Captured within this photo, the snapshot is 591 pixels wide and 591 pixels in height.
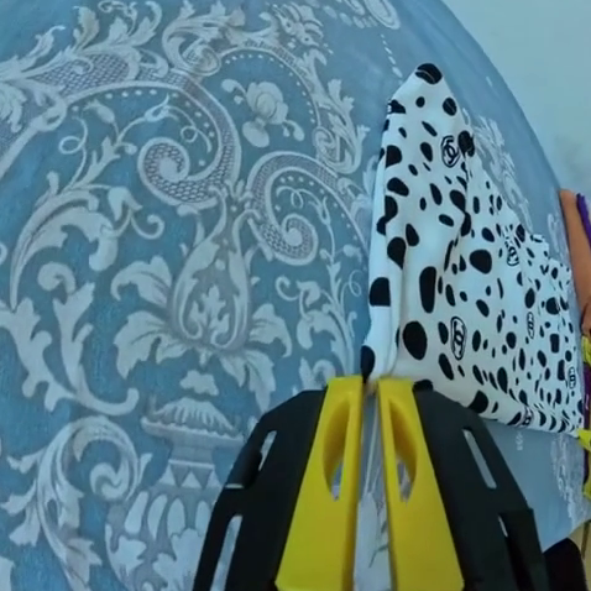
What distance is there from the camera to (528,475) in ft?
1.509

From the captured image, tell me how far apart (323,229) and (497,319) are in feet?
1.051

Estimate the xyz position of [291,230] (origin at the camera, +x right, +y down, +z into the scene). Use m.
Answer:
(-0.004, -0.053, 0.290)

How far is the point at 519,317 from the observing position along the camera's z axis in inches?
21.38

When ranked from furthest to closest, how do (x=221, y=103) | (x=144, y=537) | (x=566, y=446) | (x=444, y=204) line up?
(x=566, y=446)
(x=444, y=204)
(x=221, y=103)
(x=144, y=537)

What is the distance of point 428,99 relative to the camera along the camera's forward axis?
0.435 metres

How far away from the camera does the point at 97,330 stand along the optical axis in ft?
0.607

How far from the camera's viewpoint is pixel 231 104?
28.8cm

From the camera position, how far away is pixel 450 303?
0.385 meters

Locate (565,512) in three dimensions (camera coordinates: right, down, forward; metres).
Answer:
(0.655, 0.499, 0.552)

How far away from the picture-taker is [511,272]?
1.773ft

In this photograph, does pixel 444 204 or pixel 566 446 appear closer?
pixel 444 204

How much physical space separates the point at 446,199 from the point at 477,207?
124 millimetres

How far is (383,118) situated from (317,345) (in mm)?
326

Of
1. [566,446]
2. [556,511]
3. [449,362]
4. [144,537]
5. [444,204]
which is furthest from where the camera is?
[566,446]

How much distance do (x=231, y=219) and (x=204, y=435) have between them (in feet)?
0.498

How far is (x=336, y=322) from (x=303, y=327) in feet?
0.115

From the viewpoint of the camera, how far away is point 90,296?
188 mm

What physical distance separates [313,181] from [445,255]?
18.1 cm

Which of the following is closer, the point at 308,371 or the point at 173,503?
the point at 173,503

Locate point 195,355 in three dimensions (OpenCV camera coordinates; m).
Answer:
(-0.063, 0.035, 0.215)

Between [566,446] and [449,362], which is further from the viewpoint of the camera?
[566,446]

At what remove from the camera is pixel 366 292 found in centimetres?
32.2
